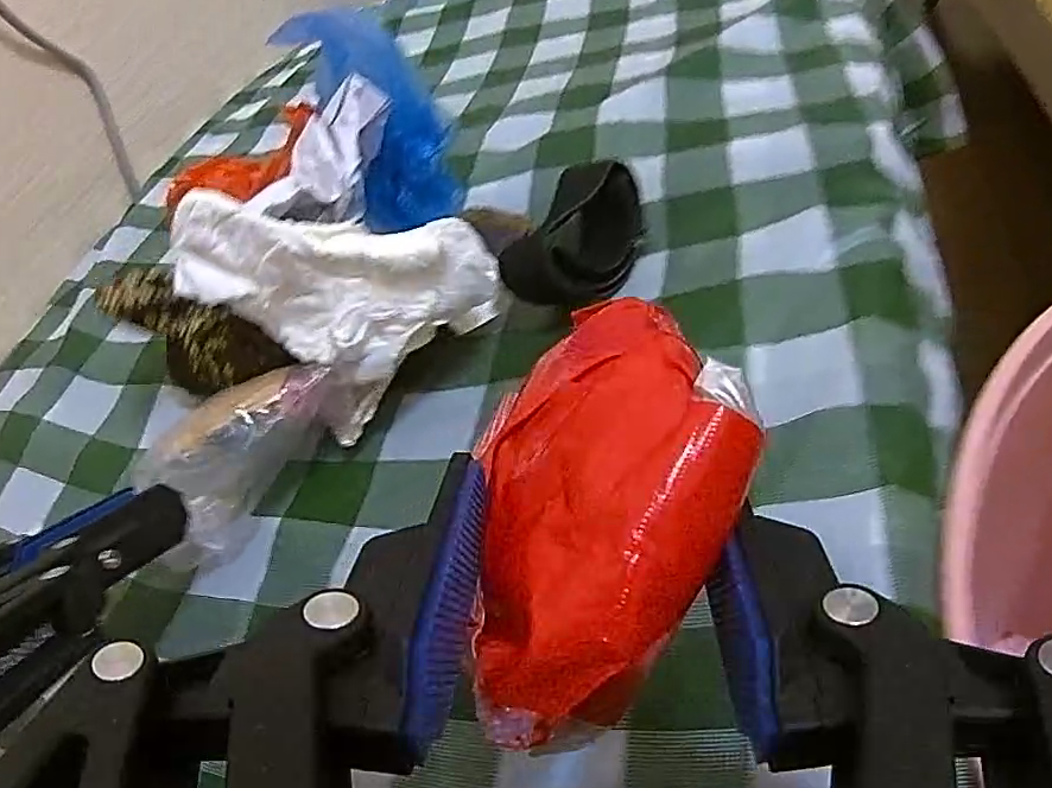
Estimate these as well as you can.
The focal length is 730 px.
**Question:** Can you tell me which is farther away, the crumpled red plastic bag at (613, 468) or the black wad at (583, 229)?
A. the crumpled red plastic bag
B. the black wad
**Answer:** B

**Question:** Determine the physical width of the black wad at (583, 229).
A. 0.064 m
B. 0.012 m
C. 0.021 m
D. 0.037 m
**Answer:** D

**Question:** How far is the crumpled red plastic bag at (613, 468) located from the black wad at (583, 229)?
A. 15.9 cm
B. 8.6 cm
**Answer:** A

